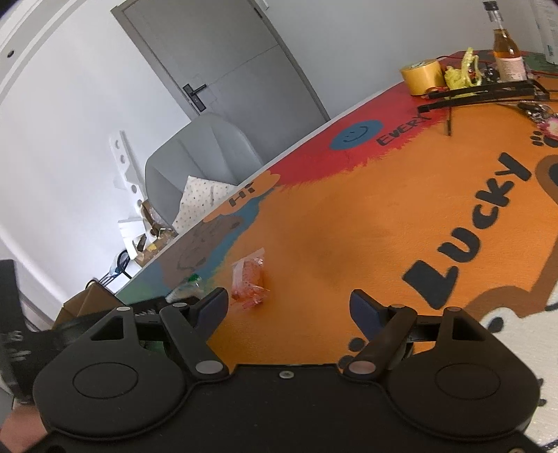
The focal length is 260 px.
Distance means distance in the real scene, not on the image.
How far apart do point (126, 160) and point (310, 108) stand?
141.8 cm

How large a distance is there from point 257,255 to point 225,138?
2.639 feet

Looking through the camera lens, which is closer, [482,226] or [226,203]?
[482,226]

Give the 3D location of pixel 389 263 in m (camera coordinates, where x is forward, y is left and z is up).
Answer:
(0.187, -0.078, -0.025)

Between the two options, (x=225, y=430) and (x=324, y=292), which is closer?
(x=225, y=430)

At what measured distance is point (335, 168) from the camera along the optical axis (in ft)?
1.111

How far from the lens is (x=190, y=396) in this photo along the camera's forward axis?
0.045 meters

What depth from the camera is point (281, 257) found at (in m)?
0.264

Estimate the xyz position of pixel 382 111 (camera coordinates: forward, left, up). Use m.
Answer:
(0.402, -0.167, 0.208)

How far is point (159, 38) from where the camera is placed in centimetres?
127.5

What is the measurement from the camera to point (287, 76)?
1.676 meters

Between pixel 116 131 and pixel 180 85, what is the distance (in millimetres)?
560

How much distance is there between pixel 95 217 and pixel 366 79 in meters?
2.085

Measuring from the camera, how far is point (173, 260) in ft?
1.366

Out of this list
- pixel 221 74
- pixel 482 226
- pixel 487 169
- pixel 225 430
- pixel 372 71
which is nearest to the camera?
pixel 225 430

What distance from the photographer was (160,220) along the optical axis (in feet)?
5.300

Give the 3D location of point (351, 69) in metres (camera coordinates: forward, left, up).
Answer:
(1.165, -0.342, 0.855)

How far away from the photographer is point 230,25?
1383 mm

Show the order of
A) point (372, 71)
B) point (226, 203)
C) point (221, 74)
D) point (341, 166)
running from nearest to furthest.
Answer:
1. point (341, 166)
2. point (226, 203)
3. point (372, 71)
4. point (221, 74)

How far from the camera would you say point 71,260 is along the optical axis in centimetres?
170.0

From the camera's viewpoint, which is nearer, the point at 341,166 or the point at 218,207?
the point at 341,166

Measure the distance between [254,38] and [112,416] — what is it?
2022 millimetres

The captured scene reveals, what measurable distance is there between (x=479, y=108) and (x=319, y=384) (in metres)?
0.383
